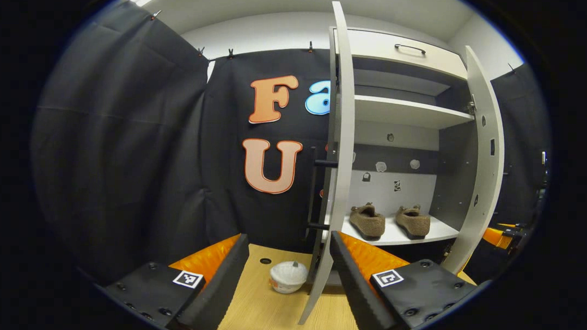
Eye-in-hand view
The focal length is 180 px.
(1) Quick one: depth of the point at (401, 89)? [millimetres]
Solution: 603 mm
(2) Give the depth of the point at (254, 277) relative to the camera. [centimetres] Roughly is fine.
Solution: 61 cm
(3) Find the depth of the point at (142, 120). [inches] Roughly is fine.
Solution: 20 in
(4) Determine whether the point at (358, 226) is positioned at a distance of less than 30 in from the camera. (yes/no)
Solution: Yes
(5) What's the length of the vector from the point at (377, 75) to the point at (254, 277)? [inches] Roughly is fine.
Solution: 43 in
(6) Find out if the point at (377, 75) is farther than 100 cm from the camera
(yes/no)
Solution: No
